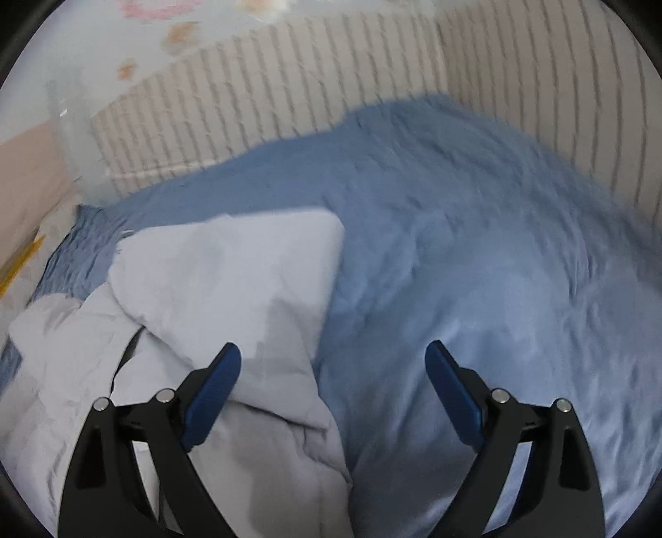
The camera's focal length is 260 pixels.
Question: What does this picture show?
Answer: It shows a gripper's two dark fingers with blue pads in front of a white piece of fabric lying on a wrinkled blue cloth.

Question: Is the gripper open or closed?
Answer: The gripper is open.

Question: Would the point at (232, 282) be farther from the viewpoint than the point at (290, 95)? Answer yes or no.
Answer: No

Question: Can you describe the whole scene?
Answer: A crumpled white fabric item lies on the left side of a wrinkled blue cloth, with striped cream fabric behind it. At the upper left there is a pale surface with faint coloured marks, and a peach-coloured area at the left edge. Two black gripper fingers with blue pads reach in from the bottom.

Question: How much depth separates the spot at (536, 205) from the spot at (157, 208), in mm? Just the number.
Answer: 369

